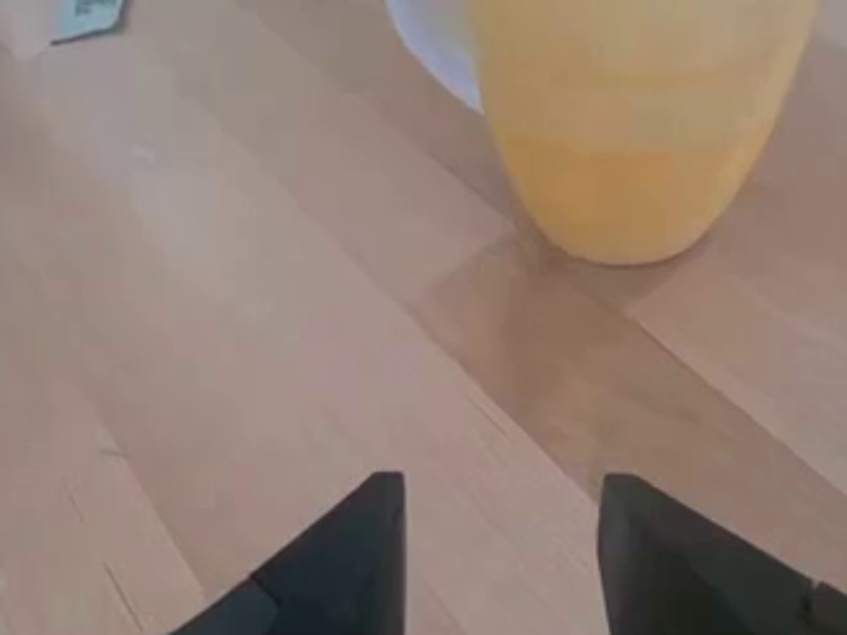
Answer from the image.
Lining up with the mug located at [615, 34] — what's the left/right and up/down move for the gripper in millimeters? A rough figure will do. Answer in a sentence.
The horizontal and vertical correction to target the mug located at [615, 34] is 29mm to the right and 64mm up.

